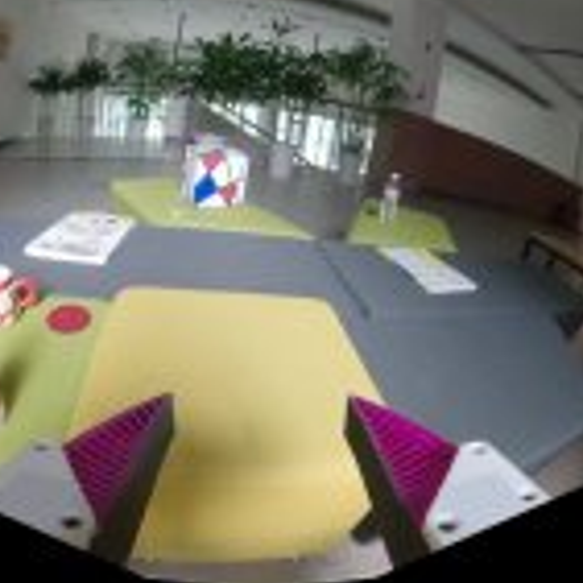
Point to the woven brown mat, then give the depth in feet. I don't see a woven brown mat.
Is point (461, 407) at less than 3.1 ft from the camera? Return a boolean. true
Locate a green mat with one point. (14, 361)
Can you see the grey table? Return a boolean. true
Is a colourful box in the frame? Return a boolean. true
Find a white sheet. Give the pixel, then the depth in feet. (427, 270), 4 ft
